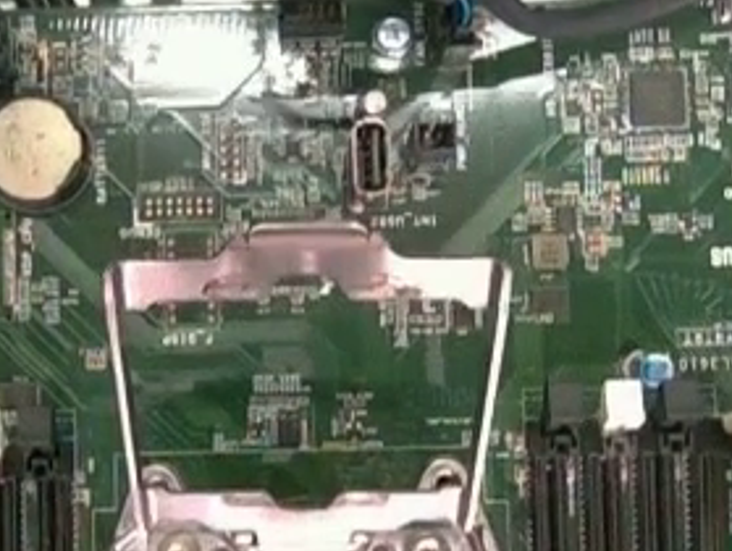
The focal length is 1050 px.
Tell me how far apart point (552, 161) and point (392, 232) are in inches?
1.37

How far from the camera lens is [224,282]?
7.79 inches

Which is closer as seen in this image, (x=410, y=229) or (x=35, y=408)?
(x=35, y=408)

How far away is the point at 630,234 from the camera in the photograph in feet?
0.69

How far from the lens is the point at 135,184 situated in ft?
0.67

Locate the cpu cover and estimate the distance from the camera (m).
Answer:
(305, 258), 0.202 m

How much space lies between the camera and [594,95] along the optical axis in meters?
0.21

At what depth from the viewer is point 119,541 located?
0.19 meters

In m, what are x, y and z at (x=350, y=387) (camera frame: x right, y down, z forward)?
(-0.003, 0.022, 0.202)

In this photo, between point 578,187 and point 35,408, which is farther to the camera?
point 578,187

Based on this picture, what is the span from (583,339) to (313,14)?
8.3cm

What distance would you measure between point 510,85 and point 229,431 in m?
0.09

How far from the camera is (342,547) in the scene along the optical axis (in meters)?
0.19

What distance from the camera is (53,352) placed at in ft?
0.65

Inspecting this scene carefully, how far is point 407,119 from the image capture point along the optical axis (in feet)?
0.69

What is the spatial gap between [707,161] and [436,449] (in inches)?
3.05

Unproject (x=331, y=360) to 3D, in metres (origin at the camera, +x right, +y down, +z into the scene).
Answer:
(-0.007, 0.017, 0.202)
